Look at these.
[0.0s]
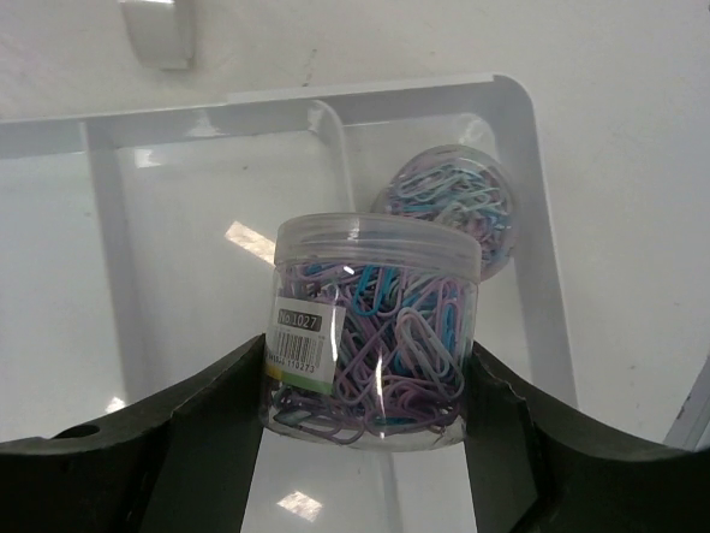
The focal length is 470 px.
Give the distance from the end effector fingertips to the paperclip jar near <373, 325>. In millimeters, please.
38
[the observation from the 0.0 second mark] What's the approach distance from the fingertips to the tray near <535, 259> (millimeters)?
80
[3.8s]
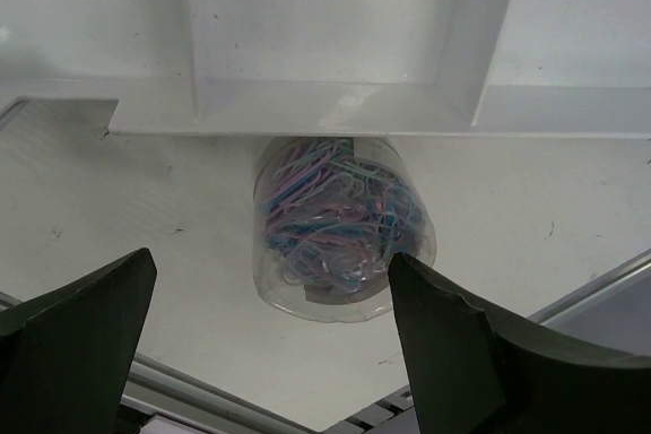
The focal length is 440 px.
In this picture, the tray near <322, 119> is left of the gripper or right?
right
